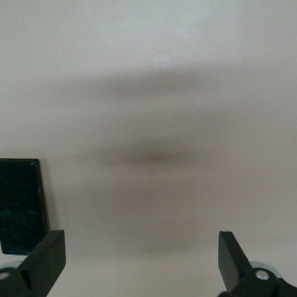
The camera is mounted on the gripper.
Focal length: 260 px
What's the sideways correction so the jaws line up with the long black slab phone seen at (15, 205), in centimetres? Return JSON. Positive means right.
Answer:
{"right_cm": -19.6}
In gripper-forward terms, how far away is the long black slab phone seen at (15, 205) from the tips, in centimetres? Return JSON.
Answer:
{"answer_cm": 20.5}
